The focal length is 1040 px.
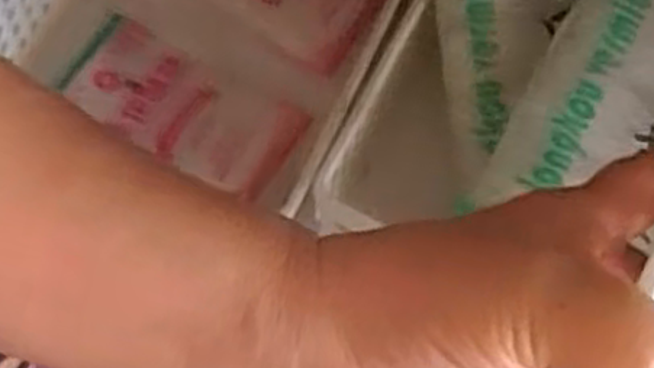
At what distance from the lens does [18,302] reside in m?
0.260

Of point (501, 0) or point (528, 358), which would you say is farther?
point (501, 0)

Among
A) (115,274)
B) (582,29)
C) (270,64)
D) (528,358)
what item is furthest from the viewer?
(270,64)

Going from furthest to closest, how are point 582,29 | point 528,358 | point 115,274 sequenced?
point 582,29, point 115,274, point 528,358

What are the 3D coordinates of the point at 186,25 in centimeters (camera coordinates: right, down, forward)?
(-9.1, -10.3, 67.3)

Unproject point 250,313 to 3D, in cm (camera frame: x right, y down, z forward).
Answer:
(-1.8, 3.1, 24.9)

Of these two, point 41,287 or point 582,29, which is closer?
point 41,287

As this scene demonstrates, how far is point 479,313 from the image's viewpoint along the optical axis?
0.234 m

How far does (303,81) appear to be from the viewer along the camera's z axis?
0.662 m

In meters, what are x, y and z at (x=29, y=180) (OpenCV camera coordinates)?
(-0.074, -0.001, 0.257)

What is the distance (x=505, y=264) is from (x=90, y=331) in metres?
0.103

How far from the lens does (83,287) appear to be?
0.840ft

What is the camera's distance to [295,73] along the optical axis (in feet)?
2.175

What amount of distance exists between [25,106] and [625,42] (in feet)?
1.212

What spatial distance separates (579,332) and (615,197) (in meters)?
0.063

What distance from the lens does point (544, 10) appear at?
1.942 feet

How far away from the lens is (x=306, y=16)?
2.171 ft

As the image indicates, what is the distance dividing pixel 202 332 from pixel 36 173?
0.058 m

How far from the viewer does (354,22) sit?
658 mm

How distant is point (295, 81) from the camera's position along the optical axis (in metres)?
0.664

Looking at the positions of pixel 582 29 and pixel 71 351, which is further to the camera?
pixel 582 29

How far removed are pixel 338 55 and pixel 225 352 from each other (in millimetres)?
424

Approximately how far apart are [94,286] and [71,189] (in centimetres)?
2.5
